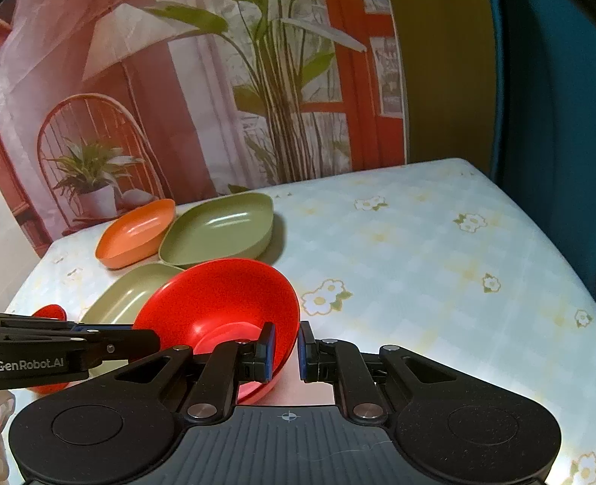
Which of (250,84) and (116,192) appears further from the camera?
(116,192)

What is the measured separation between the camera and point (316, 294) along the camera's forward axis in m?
0.27

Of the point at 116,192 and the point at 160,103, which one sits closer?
the point at 160,103

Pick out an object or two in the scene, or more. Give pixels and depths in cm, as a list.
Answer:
- table (412, 243): 29.8 cm

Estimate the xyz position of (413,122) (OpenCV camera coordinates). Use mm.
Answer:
(215, -224, 464)

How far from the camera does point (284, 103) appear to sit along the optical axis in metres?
0.47

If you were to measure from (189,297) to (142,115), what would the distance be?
0.49m

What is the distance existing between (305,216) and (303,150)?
0.20 metres

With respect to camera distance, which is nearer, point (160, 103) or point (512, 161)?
point (512, 161)

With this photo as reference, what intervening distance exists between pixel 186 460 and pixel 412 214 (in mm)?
357

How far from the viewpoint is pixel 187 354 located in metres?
0.08

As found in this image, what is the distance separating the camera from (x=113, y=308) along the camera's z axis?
0.28m

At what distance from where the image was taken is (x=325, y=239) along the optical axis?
33.5cm

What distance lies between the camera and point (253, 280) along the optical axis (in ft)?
0.57

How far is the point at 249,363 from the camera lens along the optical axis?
0.09 metres

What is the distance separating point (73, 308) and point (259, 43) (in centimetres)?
52.4

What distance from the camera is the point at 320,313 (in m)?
0.25

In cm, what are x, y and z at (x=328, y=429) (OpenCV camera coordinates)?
(0.7, 3.9, 5.1)
